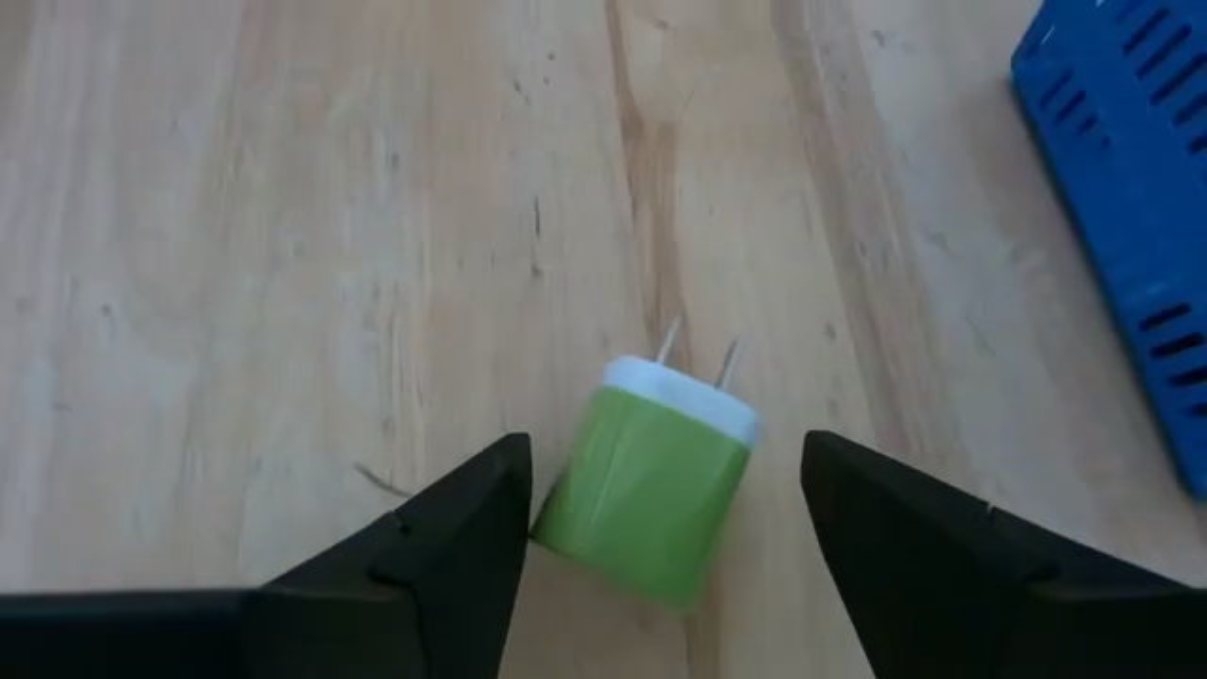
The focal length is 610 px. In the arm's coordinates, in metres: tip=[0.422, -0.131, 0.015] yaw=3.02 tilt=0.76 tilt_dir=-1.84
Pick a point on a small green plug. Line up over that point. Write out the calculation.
Small green plug: at (645, 489)
Spot straight below the gripper: (665, 452)
Offset right in the picture ≈ -0.006 m
Offset up in the picture ≈ -0.009 m
Picture right, in the arm's axes = (cos(yaw), sin(yaw)) = (cos(3.02), sin(3.02)) = (-0.993, 0.121)
Picture up, in the arm's axes = (-sin(yaw), cos(yaw)) = (-0.121, -0.993)
Move = offset right * picture right + offset up * picture up = -0.006 * (-0.993, 0.121) + (-0.009) * (-0.121, -0.993) = (0.007, 0.008) m
Goal = tip + move = (0.422, -0.131) + (0.007, 0.008) = (0.429, -0.123) m
Length of the move = sqrt(0.007^2 + 0.008^2) = 0.011 m
Lined up before the move (within 0.02 m)? 0.011 < 0.02, so yes
